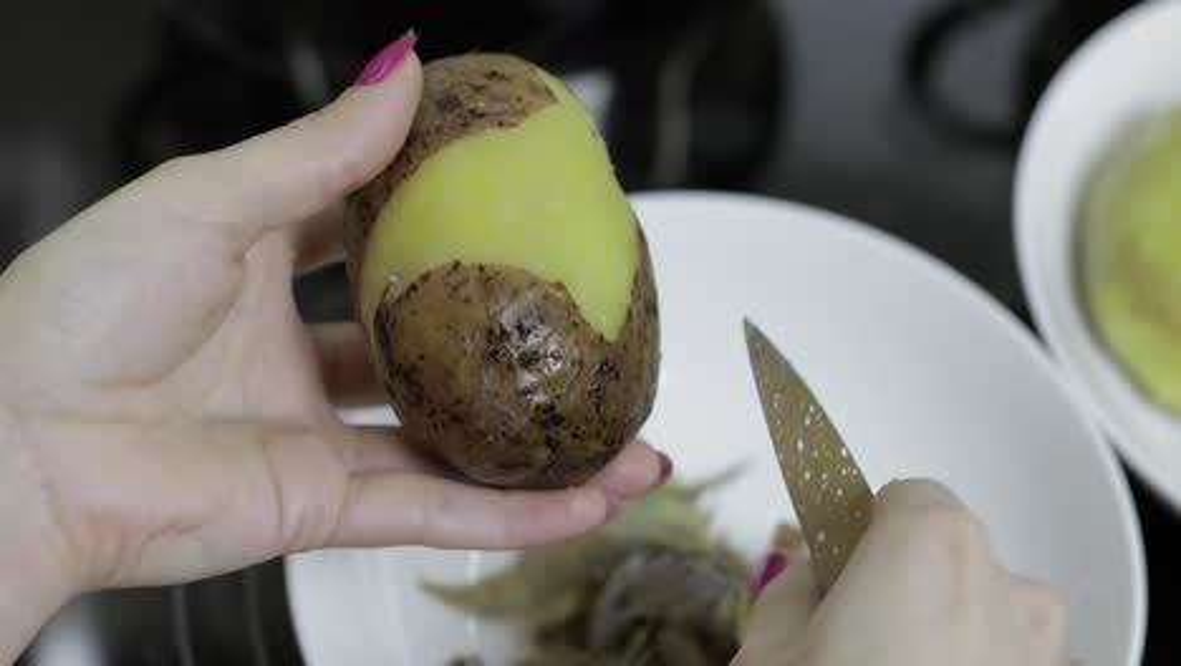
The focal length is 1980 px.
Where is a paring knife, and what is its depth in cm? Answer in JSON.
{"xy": [811, 460], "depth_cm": 48.1}
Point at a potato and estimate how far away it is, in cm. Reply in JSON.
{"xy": [508, 281], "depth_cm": 46.0}
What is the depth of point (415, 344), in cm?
46.3
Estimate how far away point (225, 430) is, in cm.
49.3
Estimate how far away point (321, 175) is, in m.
0.468
